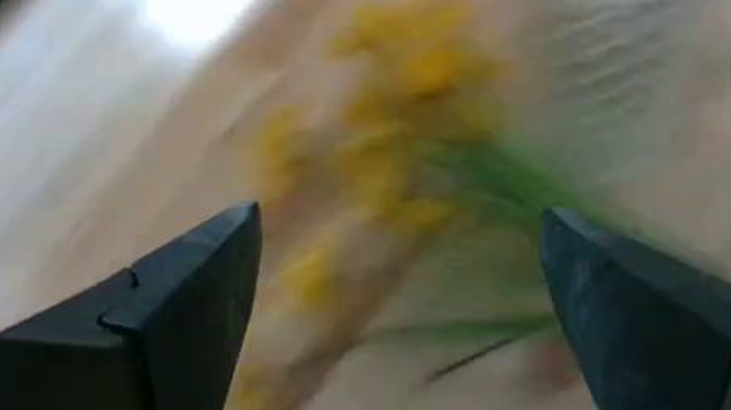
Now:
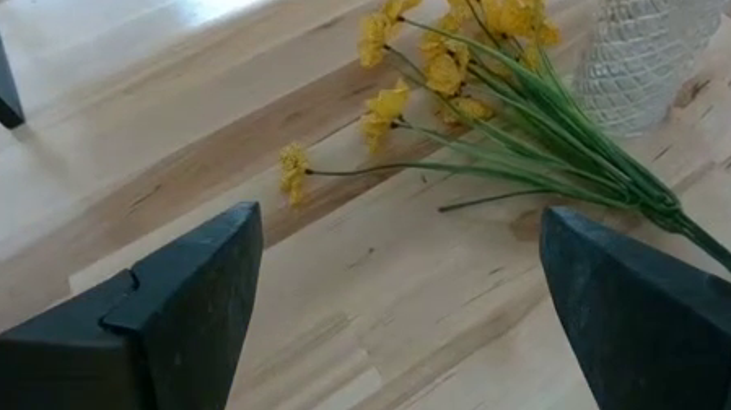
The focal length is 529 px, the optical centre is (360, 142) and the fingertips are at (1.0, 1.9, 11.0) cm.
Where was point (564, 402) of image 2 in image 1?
out of view
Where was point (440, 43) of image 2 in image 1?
[361, 140]
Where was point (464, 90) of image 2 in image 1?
[407, 189]
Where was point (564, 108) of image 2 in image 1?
[534, 173]
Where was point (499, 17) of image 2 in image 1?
[421, 67]
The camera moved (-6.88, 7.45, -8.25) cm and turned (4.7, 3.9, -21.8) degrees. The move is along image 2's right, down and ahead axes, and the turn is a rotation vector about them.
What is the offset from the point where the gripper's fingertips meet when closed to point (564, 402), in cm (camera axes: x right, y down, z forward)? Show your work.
Same point in image 1: out of view, so can't triangulate
Depth ≈ 22.4 cm
Right of the camera ≈ 8.7 cm
Down from the camera ≈ 11.2 cm
Offset = (right, down, depth) − fingertips = (8.7, 11.2, 22.4) − (1.0, 1.9, 11.0) = (7.7, 9.3, 11.4) cm
Is that point where the fingertips would close? no
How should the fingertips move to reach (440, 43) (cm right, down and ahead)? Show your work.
Same point in image 1: (361, 140)
Lens distortion: small
With the camera's turn undone = (361, 140) rotated by (-4.7, -3.9, 21.8) degrees = (318, 176)
Disparity in y = 176 − 43 = 133 px
Pixels from centre = 176 − 142 = 34 px
Depth = (focal length × move down − pixels from centre × move ahead) ÷ disparity = (529 × 7.45 − 34 × (-8.25)) ÷ 133 = (3941.05 − (-280.5)) ÷ 133 = 4221.55 ÷ 133 = 31.7 cm
Right of the camera = (x − centre x) × depth ÷ focal length = (440 − 360) × 31.7 ÷ 529 = 4.8 cm
Down from the camera = (y − centre y) × depth ÷ focal length = (43 − 142) × 31.7 ÷ 529 = -5.9 cm
Offset = (right, down, depth) − fingertips = (4.8, -5.9, 31.7) − (1.0, 1.9, 11.0) = (3.8, -7.8, 20.7) cm
Is that point where the fingertips would close? no
